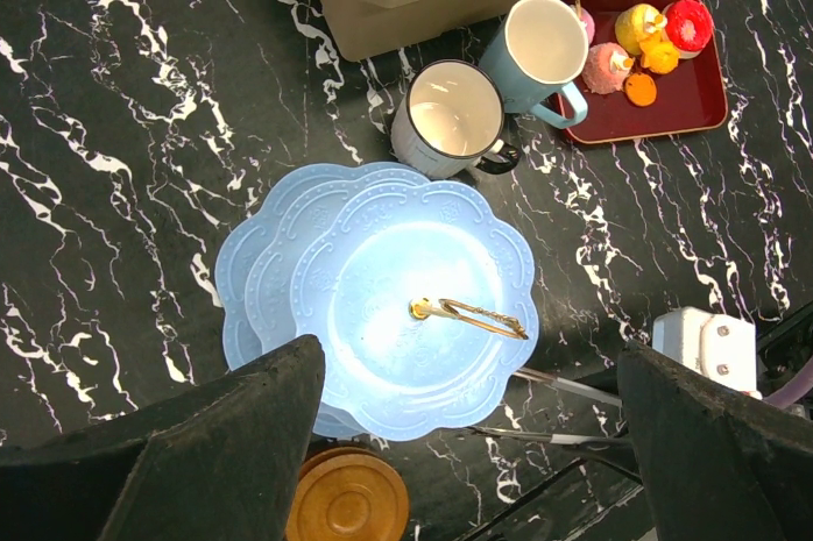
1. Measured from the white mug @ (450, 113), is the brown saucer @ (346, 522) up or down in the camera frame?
down
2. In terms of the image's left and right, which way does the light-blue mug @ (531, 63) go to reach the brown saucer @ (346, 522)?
left
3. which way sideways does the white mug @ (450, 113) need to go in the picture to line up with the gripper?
right
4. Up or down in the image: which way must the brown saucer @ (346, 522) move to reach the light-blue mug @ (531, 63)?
up
